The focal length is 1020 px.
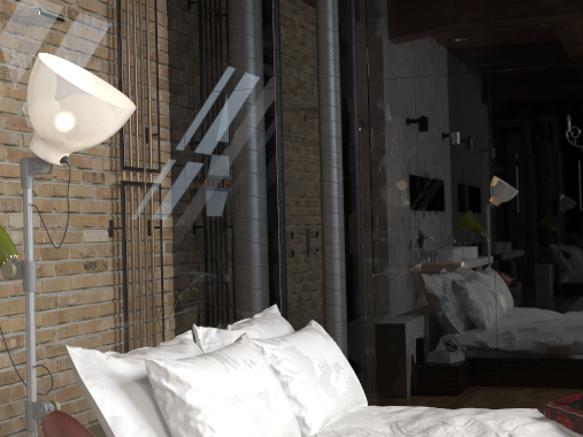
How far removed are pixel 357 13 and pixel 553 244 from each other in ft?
5.78

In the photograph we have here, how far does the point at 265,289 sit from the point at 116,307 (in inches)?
56.4

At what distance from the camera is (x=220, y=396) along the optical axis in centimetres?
305

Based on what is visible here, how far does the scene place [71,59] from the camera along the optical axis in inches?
134

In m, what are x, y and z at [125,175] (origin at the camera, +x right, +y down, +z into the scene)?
(-0.60, -0.16, 3.72)

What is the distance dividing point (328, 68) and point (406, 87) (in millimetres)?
475

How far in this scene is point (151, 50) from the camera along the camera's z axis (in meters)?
3.93

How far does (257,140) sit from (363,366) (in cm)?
171

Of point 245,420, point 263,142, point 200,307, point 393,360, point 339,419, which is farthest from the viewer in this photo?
point 393,360

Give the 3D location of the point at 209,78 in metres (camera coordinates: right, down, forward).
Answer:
(-0.35, -0.61, 4.44)

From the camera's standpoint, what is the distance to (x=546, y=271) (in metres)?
5.60

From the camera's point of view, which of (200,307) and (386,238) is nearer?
(200,307)

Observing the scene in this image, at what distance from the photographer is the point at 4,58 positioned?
3054mm

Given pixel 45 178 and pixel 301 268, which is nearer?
pixel 45 178

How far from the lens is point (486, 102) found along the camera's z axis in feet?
18.7

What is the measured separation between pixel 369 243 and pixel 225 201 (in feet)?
5.21

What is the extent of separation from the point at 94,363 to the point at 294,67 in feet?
11.3

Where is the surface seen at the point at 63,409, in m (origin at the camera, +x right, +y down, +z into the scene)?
(-0.73, 0.61, 3.30)

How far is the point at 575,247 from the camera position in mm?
5545

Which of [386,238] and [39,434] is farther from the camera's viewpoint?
[386,238]

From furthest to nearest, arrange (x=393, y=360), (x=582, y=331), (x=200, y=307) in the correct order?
(x=393, y=360) > (x=582, y=331) > (x=200, y=307)

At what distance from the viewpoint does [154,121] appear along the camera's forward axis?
394cm

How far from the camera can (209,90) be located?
175 inches
